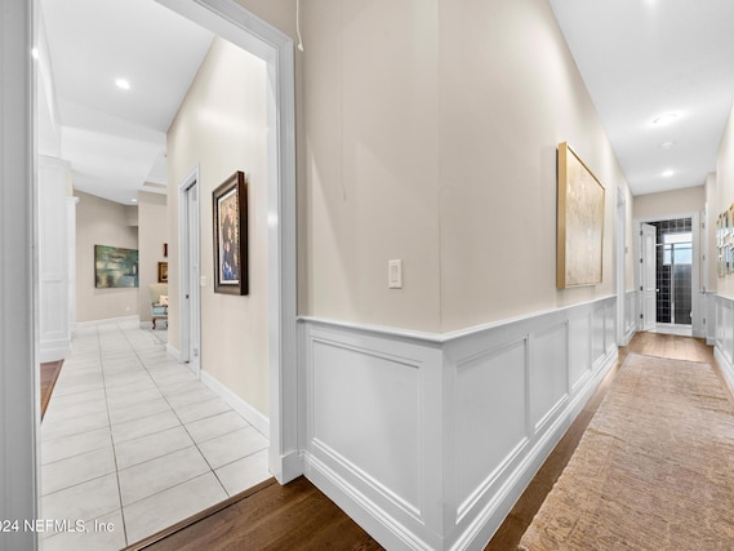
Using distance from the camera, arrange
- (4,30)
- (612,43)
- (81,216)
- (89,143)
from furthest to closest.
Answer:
(81,216)
(89,143)
(612,43)
(4,30)

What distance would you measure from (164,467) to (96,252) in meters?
8.52

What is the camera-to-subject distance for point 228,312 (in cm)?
305

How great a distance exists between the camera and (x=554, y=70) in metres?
2.27

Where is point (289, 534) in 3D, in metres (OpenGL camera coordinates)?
(-0.33, -1.12, -1.48)

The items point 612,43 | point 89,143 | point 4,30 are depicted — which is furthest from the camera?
point 89,143

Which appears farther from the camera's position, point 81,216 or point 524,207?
point 81,216

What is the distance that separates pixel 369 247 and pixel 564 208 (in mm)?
1554

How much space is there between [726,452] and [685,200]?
6101mm

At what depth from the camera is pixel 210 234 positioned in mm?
3441

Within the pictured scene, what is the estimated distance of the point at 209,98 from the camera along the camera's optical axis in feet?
11.1

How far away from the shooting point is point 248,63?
2643 mm

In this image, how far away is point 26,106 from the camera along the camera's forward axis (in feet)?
3.71

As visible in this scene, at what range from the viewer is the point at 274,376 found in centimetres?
191

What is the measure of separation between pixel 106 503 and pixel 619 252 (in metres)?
6.09

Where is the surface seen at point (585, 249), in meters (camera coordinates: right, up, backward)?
(1.83, 0.22, -2.74)

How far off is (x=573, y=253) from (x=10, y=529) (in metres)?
3.09

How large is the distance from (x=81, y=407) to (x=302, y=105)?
3140mm

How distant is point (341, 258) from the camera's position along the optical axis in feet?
5.51

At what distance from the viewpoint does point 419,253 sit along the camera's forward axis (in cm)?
130

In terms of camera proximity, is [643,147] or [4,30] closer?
[4,30]

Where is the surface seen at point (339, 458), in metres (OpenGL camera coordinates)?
(-0.13, -0.90, -1.68)

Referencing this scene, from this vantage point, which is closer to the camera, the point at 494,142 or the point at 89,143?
the point at 494,142
